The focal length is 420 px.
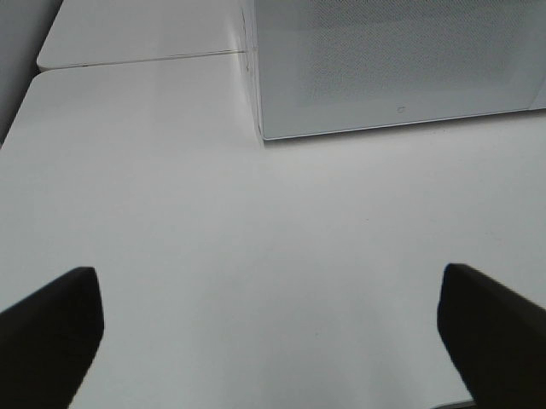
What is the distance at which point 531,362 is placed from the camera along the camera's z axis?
0.084 metres

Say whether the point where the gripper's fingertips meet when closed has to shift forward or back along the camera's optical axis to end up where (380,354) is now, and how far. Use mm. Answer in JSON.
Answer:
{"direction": "forward", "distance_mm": 221}

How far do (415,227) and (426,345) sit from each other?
4.51 inches

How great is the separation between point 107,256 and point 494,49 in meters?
0.439

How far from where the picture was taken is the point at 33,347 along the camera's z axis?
8.9 centimetres

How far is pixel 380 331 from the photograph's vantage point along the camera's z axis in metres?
0.355

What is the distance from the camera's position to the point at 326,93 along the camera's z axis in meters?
0.445

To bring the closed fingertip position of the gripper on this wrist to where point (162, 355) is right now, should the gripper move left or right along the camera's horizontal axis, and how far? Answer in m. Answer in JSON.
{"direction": "left", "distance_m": 0.091}

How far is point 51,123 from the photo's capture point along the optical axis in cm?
56.5

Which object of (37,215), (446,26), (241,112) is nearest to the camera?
(446,26)

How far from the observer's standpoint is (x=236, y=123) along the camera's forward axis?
0.540m

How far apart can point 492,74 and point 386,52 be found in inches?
5.04

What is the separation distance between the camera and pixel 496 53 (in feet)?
1.414

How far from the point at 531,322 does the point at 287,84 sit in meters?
0.363

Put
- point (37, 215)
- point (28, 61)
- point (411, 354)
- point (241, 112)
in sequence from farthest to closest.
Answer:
point (28, 61)
point (241, 112)
point (37, 215)
point (411, 354)

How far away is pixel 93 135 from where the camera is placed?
544 millimetres

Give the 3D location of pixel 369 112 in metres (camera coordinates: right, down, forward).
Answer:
(0.110, -0.082, 0.473)

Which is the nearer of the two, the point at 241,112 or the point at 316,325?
the point at 316,325

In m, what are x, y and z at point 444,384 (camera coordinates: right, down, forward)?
(0.133, 0.152, 0.325)

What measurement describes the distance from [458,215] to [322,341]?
18.9 cm

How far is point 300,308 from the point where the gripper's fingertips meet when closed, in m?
0.264

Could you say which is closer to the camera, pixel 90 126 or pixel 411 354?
pixel 411 354

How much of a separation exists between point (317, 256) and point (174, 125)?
265 mm

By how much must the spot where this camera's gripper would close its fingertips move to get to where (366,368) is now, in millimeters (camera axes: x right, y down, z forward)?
(75, 113, 215)

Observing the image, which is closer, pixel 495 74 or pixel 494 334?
pixel 494 334

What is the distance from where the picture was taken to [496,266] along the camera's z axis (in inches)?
15.13

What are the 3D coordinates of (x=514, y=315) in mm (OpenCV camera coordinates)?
(51, 28, 90)
